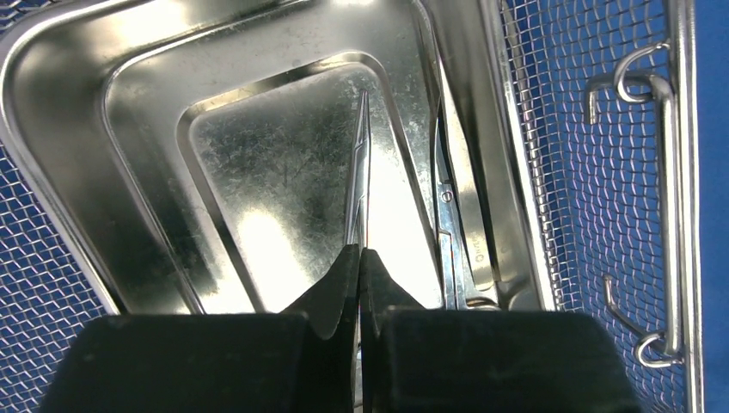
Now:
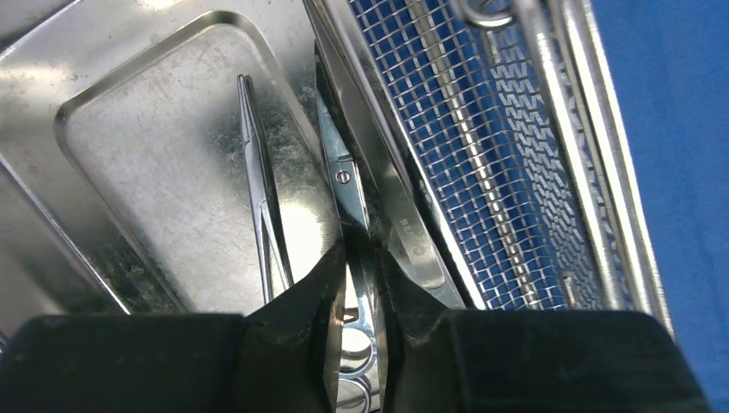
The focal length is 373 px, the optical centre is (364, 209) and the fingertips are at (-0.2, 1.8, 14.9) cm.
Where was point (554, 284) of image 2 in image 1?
[577, 290]
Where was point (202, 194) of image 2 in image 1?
[303, 198]
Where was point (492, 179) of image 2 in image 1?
[546, 205]
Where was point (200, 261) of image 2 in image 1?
[284, 256]
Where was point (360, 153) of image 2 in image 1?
[454, 179]
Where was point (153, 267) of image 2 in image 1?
[236, 259]
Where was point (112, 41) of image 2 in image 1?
[257, 59]
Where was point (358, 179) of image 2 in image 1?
[454, 199]
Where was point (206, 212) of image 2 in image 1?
[302, 213]
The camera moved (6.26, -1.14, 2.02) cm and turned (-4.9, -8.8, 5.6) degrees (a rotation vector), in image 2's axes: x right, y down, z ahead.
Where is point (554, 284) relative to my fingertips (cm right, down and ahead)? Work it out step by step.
Same point in image 1: (577, 290)
Lens distortion: small
With the camera's turn undone = (577, 290) rotated by (4.9, 8.8, -5.6) degrees = (664, 238)
Shift in x = 664 - 554 = 110 px
Pixels from centre = 664 - 364 = 300 px
Depth = (focal length * move right - pixels from centre * move ahead) / shift = (373 * 6.26 - 300 * 2.02) / 110 = (2334.98 - 606) / 110 = 1728.98 / 110 = 15.7 cm
Right of the camera = (x - centre x) * depth / focal length = (554 - 364) * 15.7 / 373 = 8.0 cm
Down from the camera = (y - centre y) * depth / focal length = (284 - 209) * 15.7 / 373 = 3.2 cm
From the fingertips = (right, down, depth) - fingertips = (8.0, 3.2, 15.7) - (-0.2, 1.8, 14.9) = (8.2, 1.4, 0.8) cm
Would closing now pinch that exact spot? no
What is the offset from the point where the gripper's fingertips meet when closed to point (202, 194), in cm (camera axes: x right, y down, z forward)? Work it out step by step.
Same point in image 1: (303, 198)
Lens distortion: small
With the camera's turn undone = (303, 198) rotated by (4.9, 8.8, -5.6) degrees = (358, 169)
Shift in x = 358 - 202 = 156 px
Pixels from centre = 358 - 364 = -6 px
Depth = (focal length * move right - pixels from centre * move ahead) / shift = (373 * 6.26 - (-6) * 2.02) / 156 = (2334.98 - (-12.12)) / 156 = 2347.1 / 156 = 15.0 cm
Right of the camera = (x - centre x) * depth / focal length = (202 - 364) * 15.0 / 373 = -6.5 cm
Down from the camera = (y - centre y) * depth / focal length = (194 - 209) * 15.0 / 373 = -0.6 cm
From the fingertips = (right, down, depth) - fingertips = (-6.5, -0.6, 15.0) - (-0.2, 1.8, 14.9) = (-6.3, -2.4, 0.1) cm
Would closing now pinch that exact spot? no
